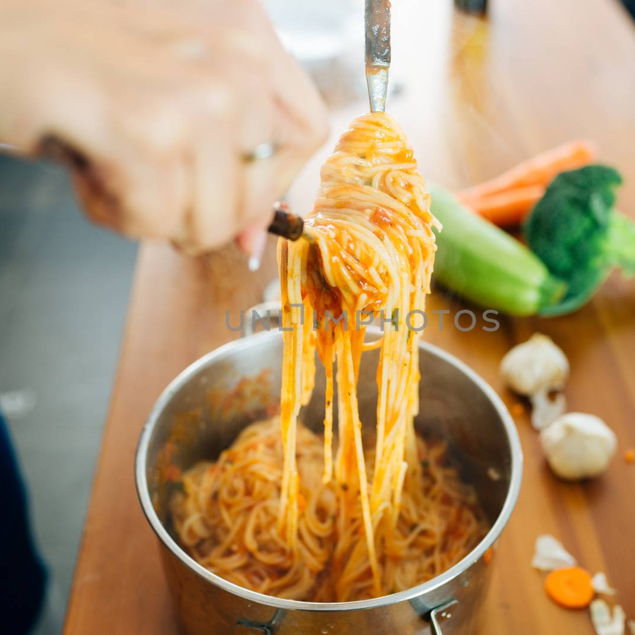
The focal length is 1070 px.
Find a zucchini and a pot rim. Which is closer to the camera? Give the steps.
Zucchini: at (488, 263), depth ≈ 85.4 cm
Pot rim: at (326, 604), depth ≈ 54.7 cm
Compare the depths: 54.7 < 85.4
Closer to the camera: pot rim
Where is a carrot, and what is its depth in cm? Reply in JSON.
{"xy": [536, 169], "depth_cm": 95.2}
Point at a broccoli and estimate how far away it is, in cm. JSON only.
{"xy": [600, 239], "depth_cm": 84.9}
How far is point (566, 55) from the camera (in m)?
1.24
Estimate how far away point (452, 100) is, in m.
1.12
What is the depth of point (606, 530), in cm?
70.4
